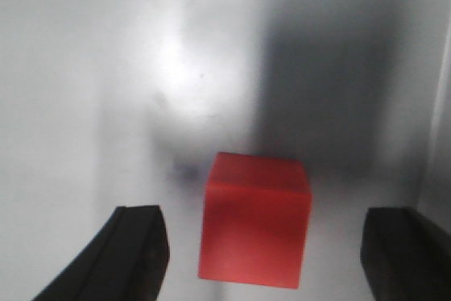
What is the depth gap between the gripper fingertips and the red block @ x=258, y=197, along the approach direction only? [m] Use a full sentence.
Counting only the direction the gripper points, the red block @ x=258, y=197 is ahead of the jaw tips by 0.016 m.
